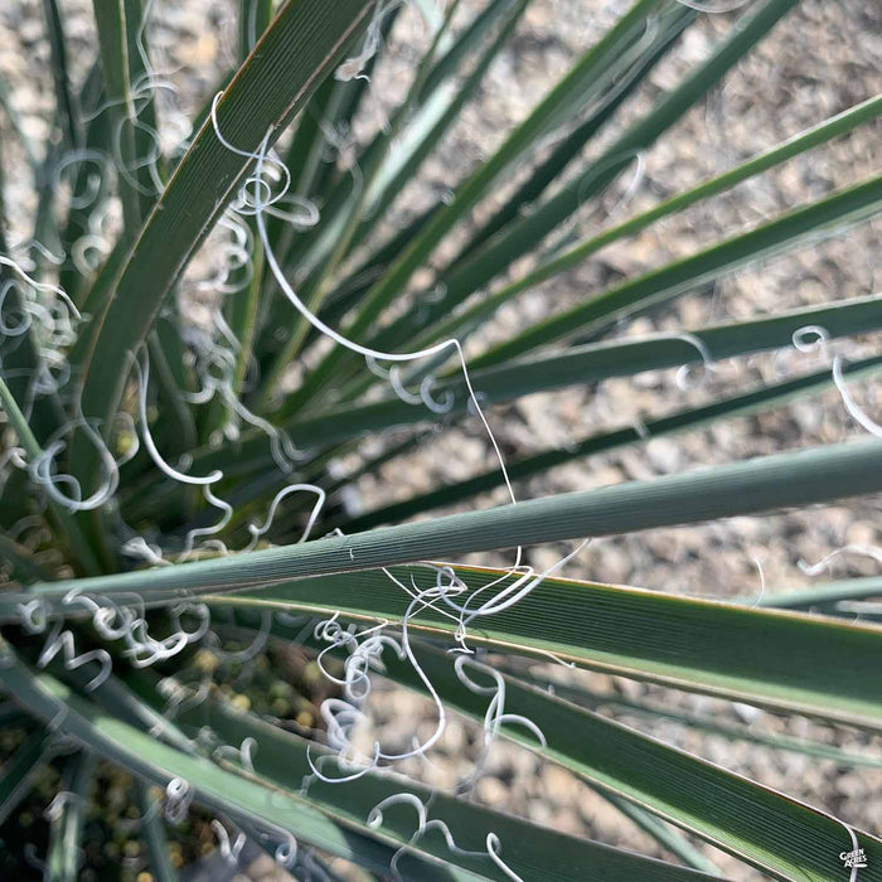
**Question:** How much farther than the green yucca leaf at [442, 809] is the spot at [28, 504] from the camera?
Options: 2.2 inches | 9.0 inches | 5.7 inches | 3.6 inches
**Answer:** 3.6 inches

**Question:** How much farther than the spot at [557, 524] is the spot at [658, 359] from the camera?
Options: 5.0 inches | 3.4 inches
**Answer:** 5.0 inches

**Question:** How much farther than the spot at [629, 742] is the curled thread on leaf at [72, 658] from the camera?
Options: 3.0 inches | 4.3 inches
**Answer:** 4.3 inches

